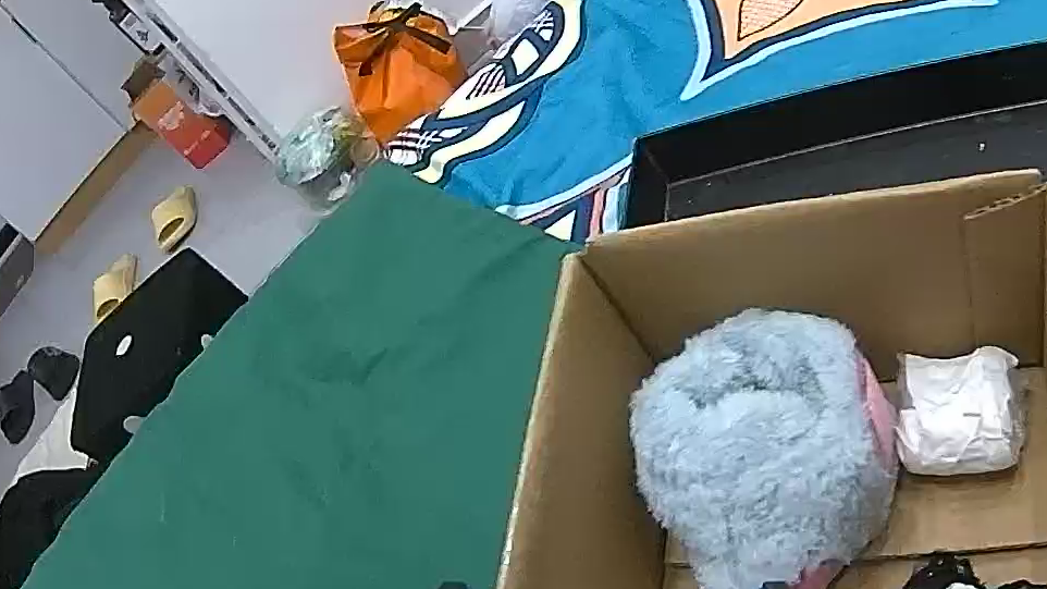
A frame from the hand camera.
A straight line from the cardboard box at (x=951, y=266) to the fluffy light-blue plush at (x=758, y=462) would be 8.8 cm long.
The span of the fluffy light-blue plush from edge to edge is 7.0 cm.
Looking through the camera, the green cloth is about 42.1 cm away.
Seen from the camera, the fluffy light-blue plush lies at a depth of 22.1 cm.
